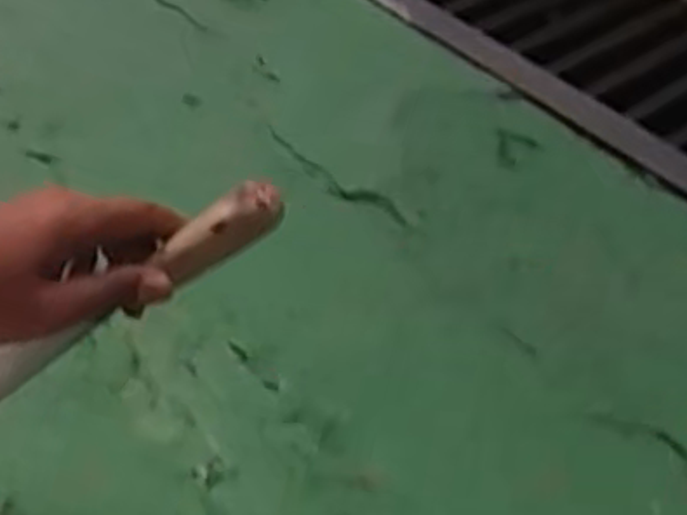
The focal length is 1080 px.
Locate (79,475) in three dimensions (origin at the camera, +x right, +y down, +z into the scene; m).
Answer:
(-0.157, 0.129, 0.635)

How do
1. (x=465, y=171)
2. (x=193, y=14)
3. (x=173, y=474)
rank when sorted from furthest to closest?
1. (x=193, y=14)
2. (x=465, y=171)
3. (x=173, y=474)

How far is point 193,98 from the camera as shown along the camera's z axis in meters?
0.97

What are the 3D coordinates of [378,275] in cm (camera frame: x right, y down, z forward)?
(2.5, 1.3, 80.3)

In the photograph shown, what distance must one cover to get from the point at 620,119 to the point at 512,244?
0.720 feet

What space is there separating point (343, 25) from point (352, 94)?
0.14m

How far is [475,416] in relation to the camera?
2.370 ft

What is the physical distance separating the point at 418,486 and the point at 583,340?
17.8cm

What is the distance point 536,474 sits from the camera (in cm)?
69.4

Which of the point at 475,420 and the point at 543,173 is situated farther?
the point at 543,173

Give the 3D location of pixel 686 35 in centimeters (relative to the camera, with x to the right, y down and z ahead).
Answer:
(33.8, -22.0, 108.6)

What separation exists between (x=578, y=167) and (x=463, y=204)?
0.13 meters

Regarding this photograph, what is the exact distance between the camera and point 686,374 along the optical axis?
75.5 centimetres

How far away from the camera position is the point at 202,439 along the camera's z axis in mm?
666

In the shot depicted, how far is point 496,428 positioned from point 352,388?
9.8 centimetres

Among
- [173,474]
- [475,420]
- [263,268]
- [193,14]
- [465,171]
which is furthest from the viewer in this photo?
[193,14]

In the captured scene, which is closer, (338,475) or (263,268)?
(338,475)

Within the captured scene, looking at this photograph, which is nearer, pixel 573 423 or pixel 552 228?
pixel 573 423

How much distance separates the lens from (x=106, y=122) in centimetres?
97.4

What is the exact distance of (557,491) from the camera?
68.7cm

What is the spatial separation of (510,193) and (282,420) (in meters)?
0.31

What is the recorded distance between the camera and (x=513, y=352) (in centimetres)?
77.1

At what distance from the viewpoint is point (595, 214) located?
2.877ft
